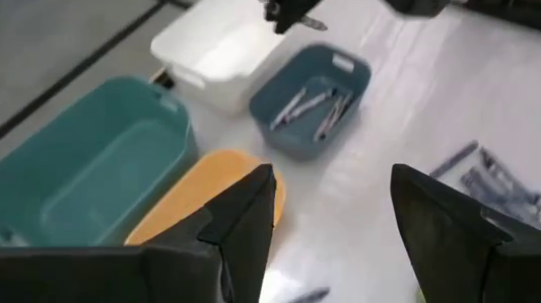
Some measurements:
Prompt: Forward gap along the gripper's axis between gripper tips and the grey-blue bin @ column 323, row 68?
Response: 0.37 m.

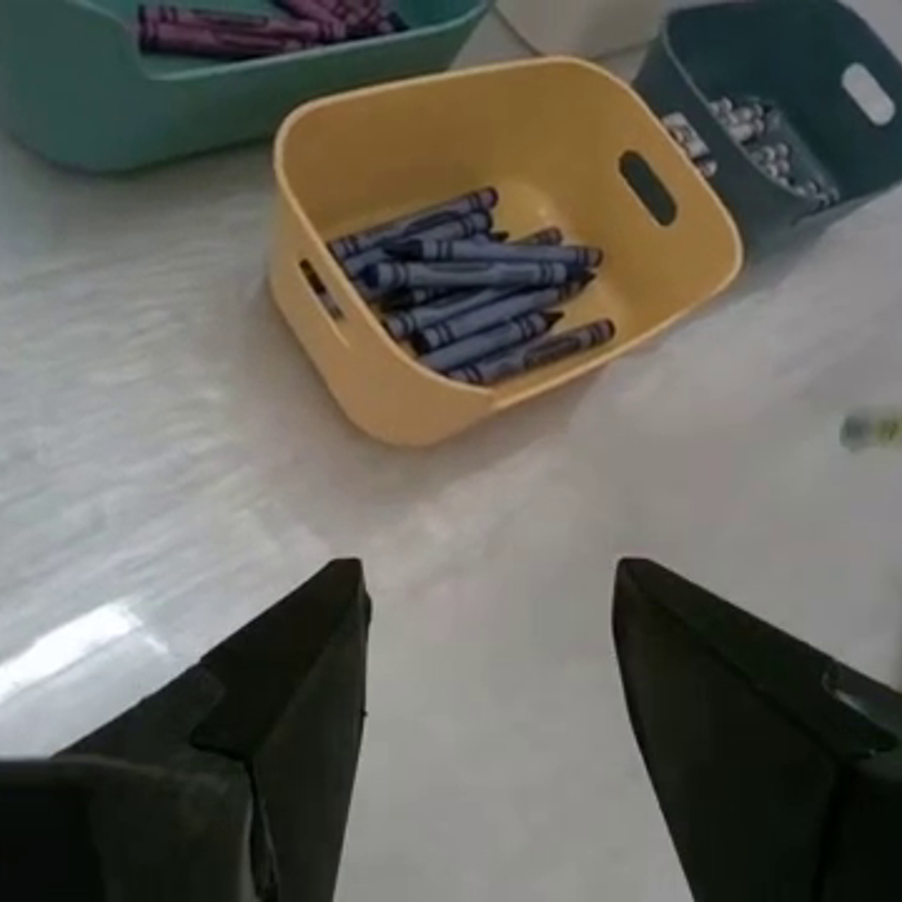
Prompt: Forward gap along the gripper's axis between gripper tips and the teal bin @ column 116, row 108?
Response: 0.17 m.

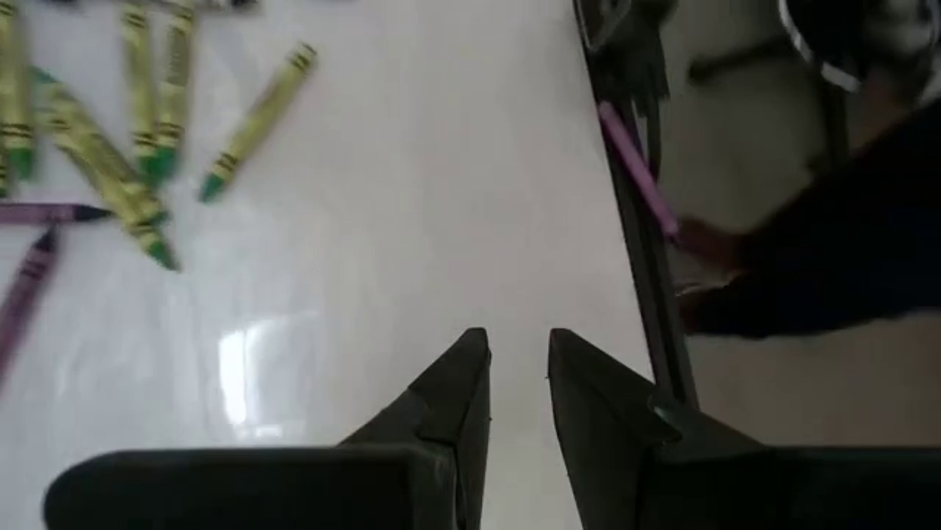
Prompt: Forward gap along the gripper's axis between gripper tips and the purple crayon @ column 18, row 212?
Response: 0.09 m.

